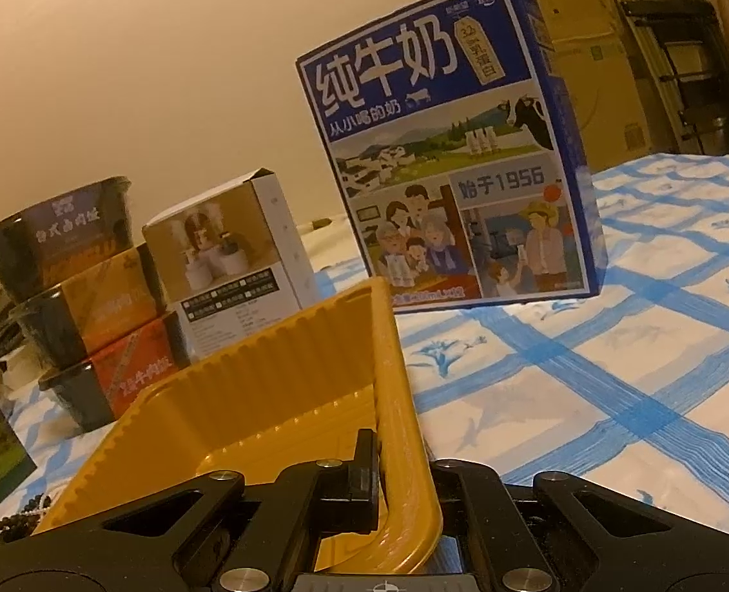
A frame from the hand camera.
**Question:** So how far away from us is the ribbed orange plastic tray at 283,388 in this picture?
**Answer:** 12.5 inches.

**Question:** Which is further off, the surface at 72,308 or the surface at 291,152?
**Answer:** The surface at 291,152.

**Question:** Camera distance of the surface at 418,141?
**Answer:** 15.6 inches.

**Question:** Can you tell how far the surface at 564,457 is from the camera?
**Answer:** 8.2 inches.

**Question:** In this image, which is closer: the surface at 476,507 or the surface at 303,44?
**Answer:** The surface at 476,507.

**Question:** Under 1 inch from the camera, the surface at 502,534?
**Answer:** No.

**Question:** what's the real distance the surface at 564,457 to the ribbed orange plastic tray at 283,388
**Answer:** 7.4 inches.

